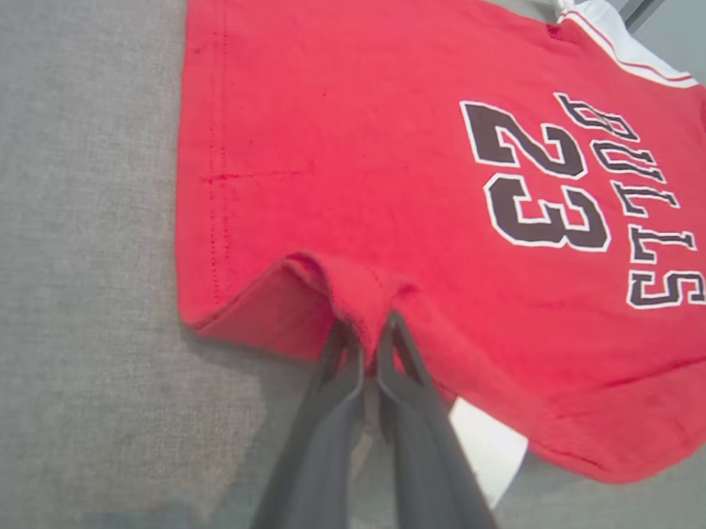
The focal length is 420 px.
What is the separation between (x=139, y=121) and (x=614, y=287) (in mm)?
239

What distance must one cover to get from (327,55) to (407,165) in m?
0.075

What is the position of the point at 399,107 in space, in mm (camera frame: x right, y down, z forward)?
(25, -82, 226)

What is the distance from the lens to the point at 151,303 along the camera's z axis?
0.485 feet

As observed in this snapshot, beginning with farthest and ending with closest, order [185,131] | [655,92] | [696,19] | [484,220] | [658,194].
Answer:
[696,19]
[655,92]
[658,194]
[484,220]
[185,131]

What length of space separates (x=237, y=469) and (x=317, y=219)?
10.0 centimetres

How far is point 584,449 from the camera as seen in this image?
0.549 ft

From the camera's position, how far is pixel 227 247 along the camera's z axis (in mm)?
163

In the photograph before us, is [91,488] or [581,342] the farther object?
[581,342]

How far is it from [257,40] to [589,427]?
240mm

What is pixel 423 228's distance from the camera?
0.195 meters

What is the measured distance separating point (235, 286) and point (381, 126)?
0.370 feet

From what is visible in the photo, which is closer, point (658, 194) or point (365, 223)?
point (365, 223)

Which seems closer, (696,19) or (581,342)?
(581,342)

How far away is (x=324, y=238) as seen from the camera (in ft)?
0.584

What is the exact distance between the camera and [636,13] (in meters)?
0.713

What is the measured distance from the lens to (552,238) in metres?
0.216

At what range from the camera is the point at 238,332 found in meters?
0.145

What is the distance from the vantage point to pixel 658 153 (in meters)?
0.291

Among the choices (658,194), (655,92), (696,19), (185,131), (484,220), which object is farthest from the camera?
(696,19)

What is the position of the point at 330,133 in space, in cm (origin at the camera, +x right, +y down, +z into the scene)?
(-1.0, -6.2, 20.4)

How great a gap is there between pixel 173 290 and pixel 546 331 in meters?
0.161

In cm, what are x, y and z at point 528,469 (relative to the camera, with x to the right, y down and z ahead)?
(7.5, 8.7, 17.0)
